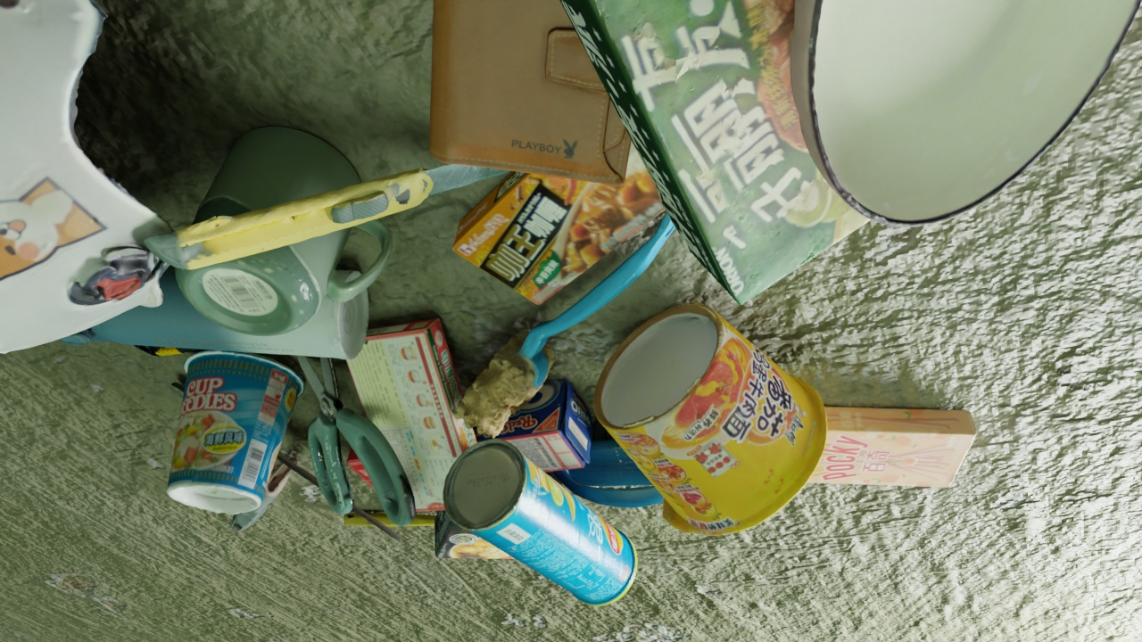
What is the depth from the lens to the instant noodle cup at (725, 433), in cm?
57.2
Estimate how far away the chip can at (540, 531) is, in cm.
66.3
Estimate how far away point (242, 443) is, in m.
0.617
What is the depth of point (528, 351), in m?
0.543
